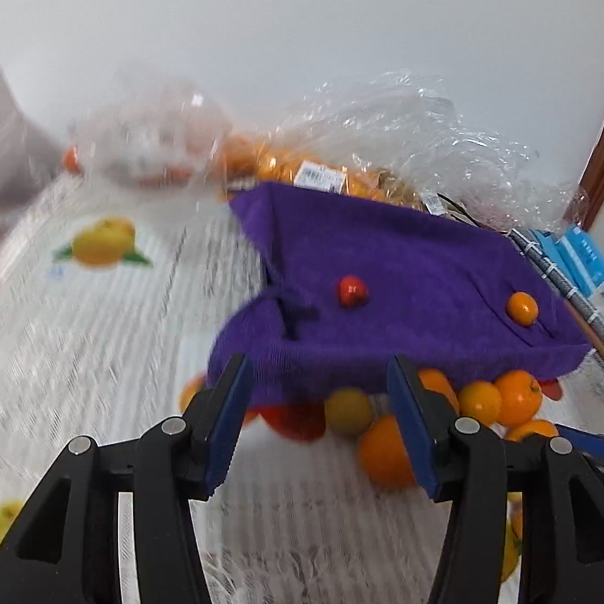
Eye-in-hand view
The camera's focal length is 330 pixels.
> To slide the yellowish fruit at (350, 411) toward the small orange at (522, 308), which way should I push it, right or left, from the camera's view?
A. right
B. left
A
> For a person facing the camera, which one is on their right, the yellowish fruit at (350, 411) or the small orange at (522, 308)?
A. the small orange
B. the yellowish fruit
B
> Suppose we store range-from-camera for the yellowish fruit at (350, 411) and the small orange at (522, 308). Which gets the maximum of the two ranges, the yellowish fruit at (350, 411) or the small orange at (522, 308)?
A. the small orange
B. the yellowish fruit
A
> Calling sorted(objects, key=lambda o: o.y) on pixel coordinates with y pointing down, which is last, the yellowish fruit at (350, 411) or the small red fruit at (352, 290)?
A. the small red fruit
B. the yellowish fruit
B
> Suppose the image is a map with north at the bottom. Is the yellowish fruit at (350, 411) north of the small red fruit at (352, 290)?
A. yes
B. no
A
